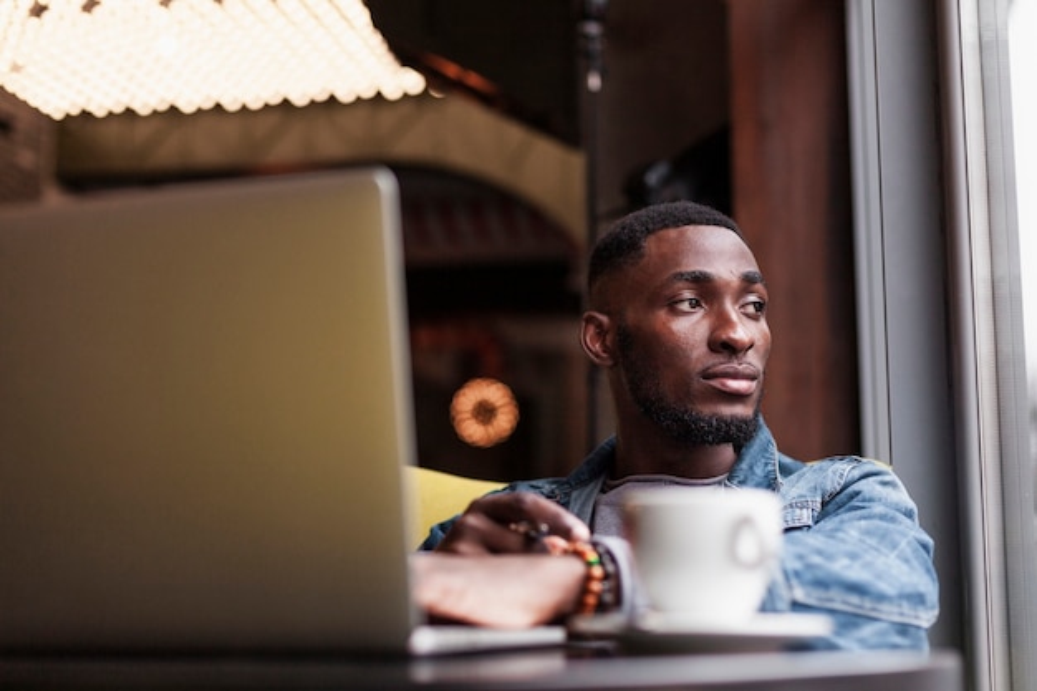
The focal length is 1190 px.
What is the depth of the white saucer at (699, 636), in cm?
83.3
